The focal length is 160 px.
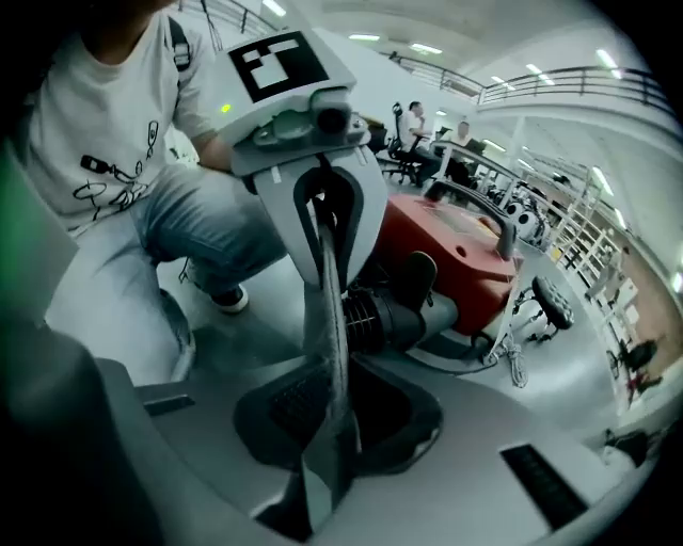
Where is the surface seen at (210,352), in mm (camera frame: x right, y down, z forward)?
(-412, 237, 384)

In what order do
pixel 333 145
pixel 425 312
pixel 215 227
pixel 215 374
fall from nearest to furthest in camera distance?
pixel 333 145
pixel 425 312
pixel 215 227
pixel 215 374

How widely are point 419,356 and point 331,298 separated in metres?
0.125

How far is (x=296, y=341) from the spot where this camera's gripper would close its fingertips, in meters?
0.406

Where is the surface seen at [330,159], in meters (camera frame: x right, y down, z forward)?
(-0.010, -0.085, 0.102)

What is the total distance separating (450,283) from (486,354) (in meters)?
0.126

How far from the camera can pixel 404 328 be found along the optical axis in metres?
0.123

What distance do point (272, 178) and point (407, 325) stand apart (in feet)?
0.492

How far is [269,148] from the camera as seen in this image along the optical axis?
88 millimetres

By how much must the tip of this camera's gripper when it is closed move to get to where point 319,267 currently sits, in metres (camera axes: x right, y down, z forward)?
(-0.010, -0.059, 0.004)

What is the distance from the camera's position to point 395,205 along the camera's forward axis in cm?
15.9

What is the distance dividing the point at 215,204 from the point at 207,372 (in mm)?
467

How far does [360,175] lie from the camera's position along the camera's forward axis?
0.107 m

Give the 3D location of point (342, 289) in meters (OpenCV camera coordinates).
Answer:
(-0.002, 0.010, 0.117)

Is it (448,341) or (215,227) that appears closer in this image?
(448,341)

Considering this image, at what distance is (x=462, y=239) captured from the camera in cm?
14.1

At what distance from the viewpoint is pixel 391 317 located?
12.0 cm

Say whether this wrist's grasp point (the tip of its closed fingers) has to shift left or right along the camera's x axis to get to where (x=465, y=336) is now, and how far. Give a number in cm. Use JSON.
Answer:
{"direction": "right", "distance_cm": 13.8}

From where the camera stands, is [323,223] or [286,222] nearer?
[286,222]

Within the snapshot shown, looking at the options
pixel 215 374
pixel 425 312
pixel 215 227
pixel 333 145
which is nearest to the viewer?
pixel 333 145

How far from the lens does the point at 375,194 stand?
0.366ft

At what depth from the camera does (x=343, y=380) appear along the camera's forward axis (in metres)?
0.093

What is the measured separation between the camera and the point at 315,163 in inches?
3.95

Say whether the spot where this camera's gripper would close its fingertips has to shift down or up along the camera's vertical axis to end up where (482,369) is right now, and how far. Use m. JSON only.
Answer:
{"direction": "down", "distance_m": 0.071}

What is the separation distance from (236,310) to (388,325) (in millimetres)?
537

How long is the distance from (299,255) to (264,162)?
7.1 centimetres

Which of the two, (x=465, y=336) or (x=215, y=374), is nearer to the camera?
(x=465, y=336)
